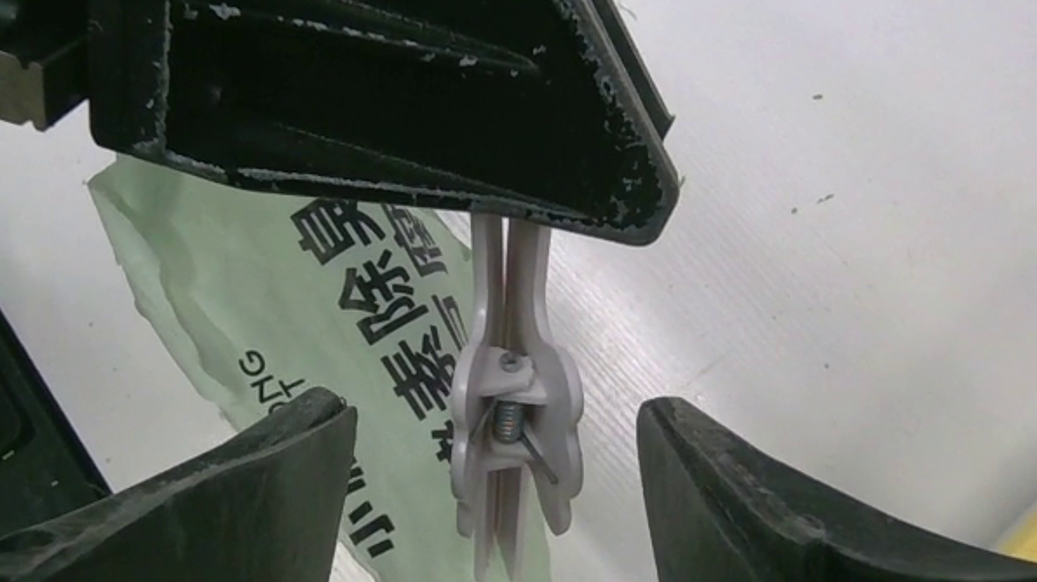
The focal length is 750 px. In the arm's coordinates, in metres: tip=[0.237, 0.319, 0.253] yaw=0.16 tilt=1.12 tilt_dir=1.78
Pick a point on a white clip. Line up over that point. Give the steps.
White clip: pixel (518, 385)
Spot straight below the gripper: (495, 409)
Error right in the image ≈ 0.005 m
Error up in the image ≈ 0.004 m
Image right, in the arm's axes = (cos(yaw), sin(yaw)) = (cos(0.16), sin(0.16)) = (0.987, 0.159)
Image up, in the arm's axes = (-sin(yaw), cos(yaw)) = (-0.159, 0.987)
Move = error right × image right + error up × image up = 0.005 × (0.987, 0.159) + 0.004 × (-0.159, 0.987) = (0.004, 0.005) m
Goal = tip + move = (0.237, 0.319) + (0.004, 0.005) = (0.241, 0.324) m
Distance to move = √(0.004² + 0.005²) = 0.006 m
Lined up to begin with (within 0.02 m)? 0.006 < 0.02, so yes
